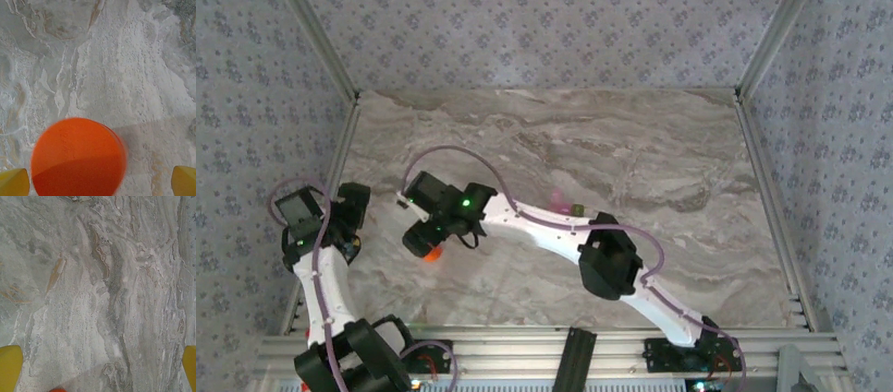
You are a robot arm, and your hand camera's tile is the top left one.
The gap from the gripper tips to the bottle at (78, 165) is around 0.6 inches.
